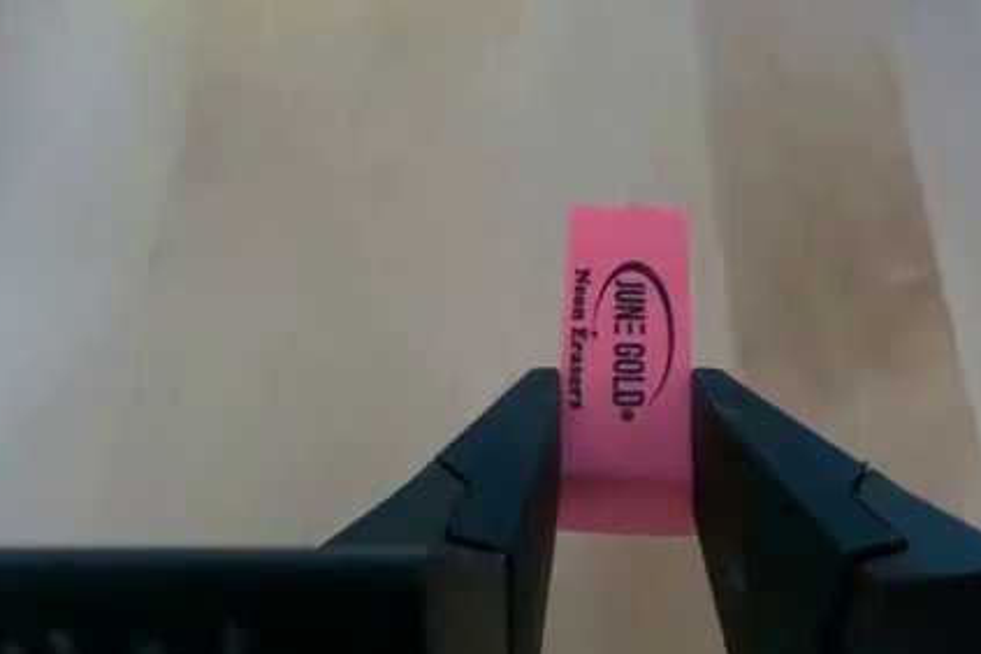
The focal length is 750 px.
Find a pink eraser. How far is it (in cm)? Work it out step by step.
Pixel: (627, 311)
Edge pixels: (626, 209), (626, 532)
Span in the image = 532 - 209 = 323 px
Real span ≈ 5.0 cm
Depth = focal length * real span / span in the image = 750 * 5.0 / 323 = 11.6 cm
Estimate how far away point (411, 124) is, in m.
0.201
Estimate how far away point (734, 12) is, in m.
0.208
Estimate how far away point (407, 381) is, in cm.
17.2
